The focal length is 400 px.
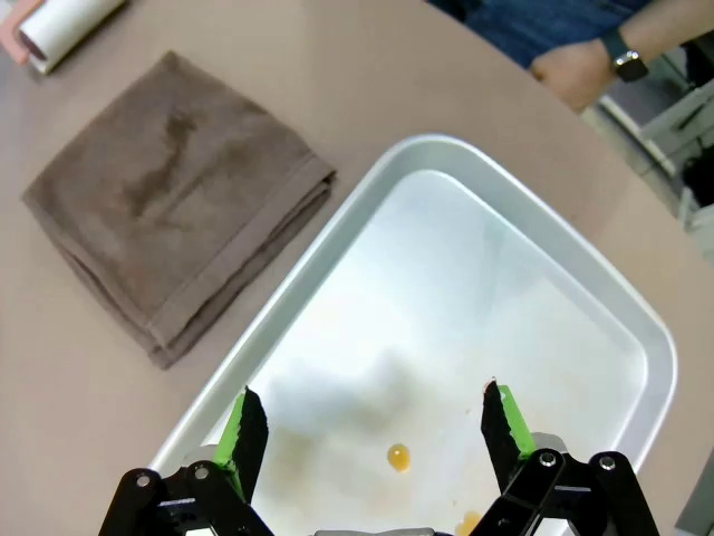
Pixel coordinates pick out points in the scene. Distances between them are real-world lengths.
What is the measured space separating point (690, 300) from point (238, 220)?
0.40 metres

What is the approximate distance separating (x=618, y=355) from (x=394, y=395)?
186 mm

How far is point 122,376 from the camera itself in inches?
8.85

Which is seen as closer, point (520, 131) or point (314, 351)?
point (314, 351)

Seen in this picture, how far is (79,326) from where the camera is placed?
0.23 m

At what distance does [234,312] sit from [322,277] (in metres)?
0.06

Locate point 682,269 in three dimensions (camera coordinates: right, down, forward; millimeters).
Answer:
(308, -5, 300)

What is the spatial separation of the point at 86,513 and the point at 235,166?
262 mm

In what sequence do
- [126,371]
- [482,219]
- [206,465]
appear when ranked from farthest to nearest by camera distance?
[482,219], [126,371], [206,465]

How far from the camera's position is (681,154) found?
1159 millimetres

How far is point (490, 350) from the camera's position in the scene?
0.849ft

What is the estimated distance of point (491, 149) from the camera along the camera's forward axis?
0.29m

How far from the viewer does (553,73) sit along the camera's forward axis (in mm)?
371

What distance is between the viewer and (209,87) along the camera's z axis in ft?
0.83

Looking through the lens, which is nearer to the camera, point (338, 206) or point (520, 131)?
point (338, 206)

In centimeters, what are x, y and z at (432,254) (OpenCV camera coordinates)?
(4.9, -1.4, 26.4)

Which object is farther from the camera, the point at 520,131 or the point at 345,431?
the point at 520,131

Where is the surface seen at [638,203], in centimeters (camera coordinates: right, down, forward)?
(25.4, -6.4, 30.3)

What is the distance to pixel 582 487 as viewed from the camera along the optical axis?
0.256ft

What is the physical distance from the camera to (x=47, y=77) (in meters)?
0.25

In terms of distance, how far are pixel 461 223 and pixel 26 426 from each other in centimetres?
34.5

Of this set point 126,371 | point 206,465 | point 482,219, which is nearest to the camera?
point 206,465

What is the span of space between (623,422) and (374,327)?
0.22m
